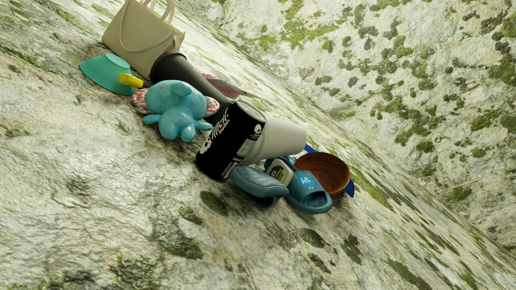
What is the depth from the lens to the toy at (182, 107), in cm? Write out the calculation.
Edges: (137, 104), (218, 104)
True size across the line of sight ≈ 16.4 cm
Apparent size = 218 - 137 = 81 px
Focal length ≈ 370 px
Distance from the camera = focal length × true size / apparent size = 370 × 16.4 / 81 = 74.9 cm
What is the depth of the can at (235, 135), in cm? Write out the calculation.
Edges: (254, 106), (206, 175)
True size across the line of sight ≈ 16.0 cm
Apparent size = √((254 - 206)² + (175 - 106)²) = 84 px
Distance from the camera = focal length × true size / apparent size = 370 × 16.0 / 84 = 70.5 cm
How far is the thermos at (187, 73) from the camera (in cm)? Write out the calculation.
Edges: (155, 60), (225, 110)
True size across the line of sight ≈ 20.9 cm
Apparent size = √((225 - 155)² + (110 - 60)²) = 86 px
Distance from the camera = focal length × true size / apparent size = 370 × 20.9 / 86 = 89.9 cm
